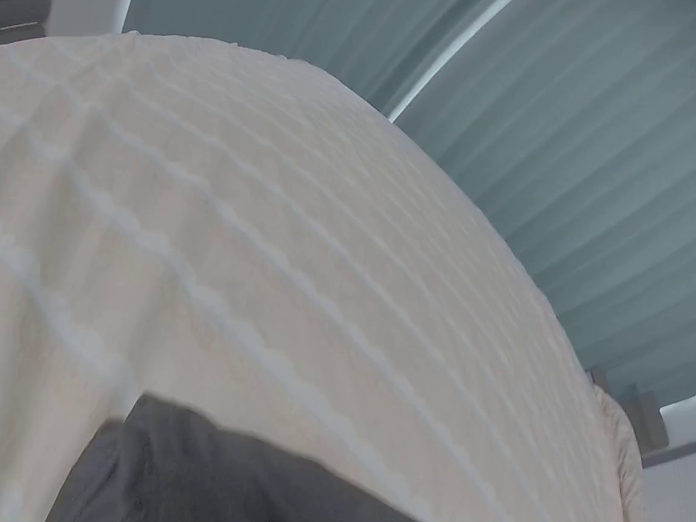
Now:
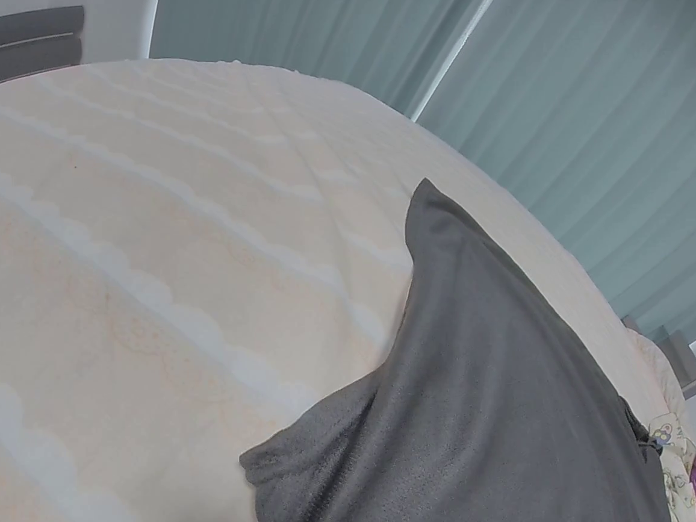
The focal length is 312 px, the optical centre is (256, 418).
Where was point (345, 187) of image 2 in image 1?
[0, 269]
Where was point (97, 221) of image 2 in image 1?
out of view
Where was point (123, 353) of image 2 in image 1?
out of view
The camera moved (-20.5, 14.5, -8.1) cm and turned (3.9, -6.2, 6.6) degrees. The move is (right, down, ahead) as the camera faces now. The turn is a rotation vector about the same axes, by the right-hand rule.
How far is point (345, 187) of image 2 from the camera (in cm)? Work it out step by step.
In image 1: (0, 269)
Lens distortion: too large to triangulate
Depth by eye ≈ 22.6 cm
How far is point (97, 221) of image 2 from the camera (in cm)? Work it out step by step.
In image 1: out of view, so can't triangulate
Depth by eye ≈ 13.6 cm
